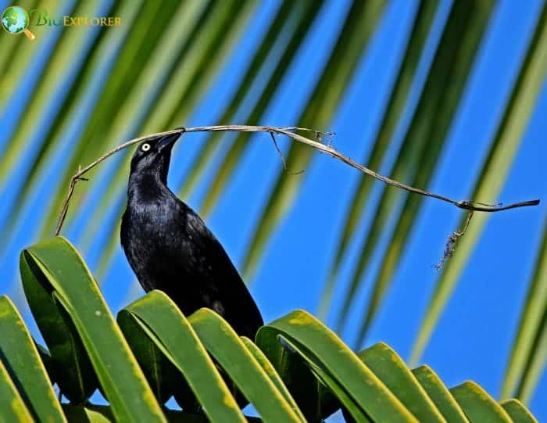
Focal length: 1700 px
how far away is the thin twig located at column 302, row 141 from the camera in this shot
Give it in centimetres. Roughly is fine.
135 cm
